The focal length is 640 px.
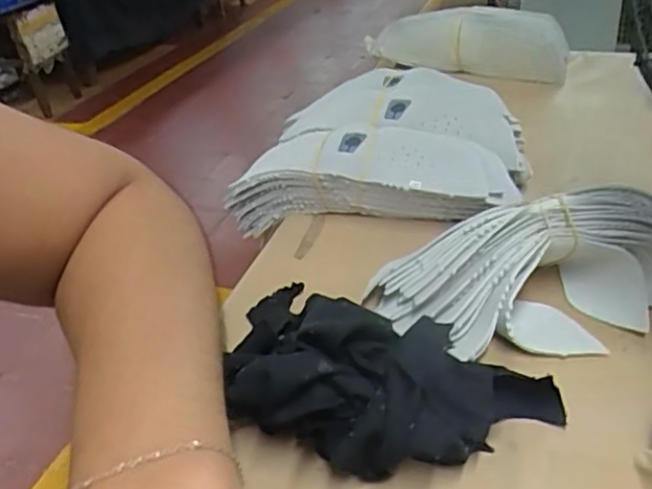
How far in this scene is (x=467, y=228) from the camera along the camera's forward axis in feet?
1.144

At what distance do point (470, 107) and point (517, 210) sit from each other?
14.7cm

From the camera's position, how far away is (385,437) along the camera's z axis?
0.848 feet

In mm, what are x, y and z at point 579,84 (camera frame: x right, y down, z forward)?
(246, -155, 606)

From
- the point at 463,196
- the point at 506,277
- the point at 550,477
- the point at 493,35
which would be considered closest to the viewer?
the point at 550,477

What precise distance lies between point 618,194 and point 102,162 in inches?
10.78

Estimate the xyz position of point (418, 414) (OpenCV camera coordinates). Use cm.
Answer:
(3.8, 7.0, 25.8)

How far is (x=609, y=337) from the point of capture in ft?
1.077

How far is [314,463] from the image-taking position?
0.283m

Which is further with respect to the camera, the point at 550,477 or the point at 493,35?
the point at 493,35

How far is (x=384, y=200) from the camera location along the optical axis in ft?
1.425

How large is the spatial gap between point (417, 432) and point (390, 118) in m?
0.279

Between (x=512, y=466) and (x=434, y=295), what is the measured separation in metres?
0.097

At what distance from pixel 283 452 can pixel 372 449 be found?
5.0 cm

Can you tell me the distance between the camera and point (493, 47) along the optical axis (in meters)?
0.648

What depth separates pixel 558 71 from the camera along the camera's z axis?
0.643 meters

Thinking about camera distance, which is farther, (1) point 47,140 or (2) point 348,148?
(2) point 348,148

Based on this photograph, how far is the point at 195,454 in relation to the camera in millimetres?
188

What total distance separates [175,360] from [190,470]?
2.10 inches

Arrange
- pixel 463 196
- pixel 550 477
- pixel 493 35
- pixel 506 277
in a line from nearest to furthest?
pixel 550 477
pixel 506 277
pixel 463 196
pixel 493 35

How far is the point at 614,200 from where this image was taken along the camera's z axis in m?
0.344

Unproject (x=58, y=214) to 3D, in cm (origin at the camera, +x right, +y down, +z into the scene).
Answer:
(-11.1, -1.3, 27.0)

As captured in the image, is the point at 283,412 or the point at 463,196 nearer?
the point at 283,412
